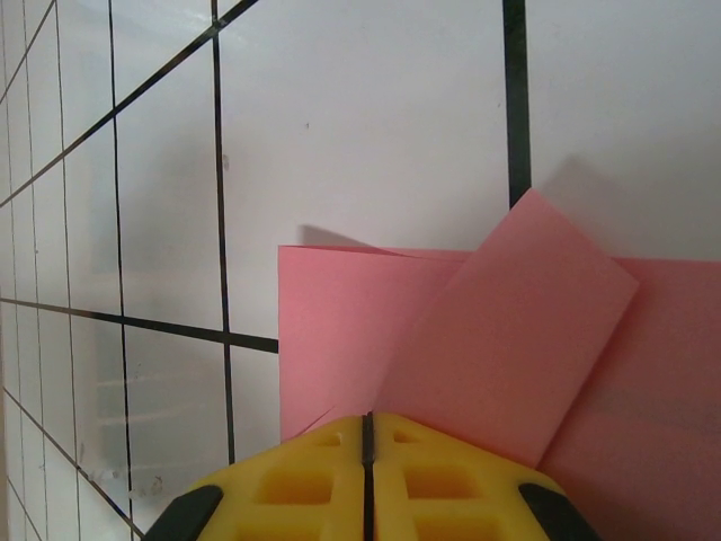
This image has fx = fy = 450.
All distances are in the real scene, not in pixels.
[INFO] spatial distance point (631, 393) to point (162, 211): 0.168m
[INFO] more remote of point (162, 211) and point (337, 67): Point (162, 211)
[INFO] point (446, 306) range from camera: 0.077m
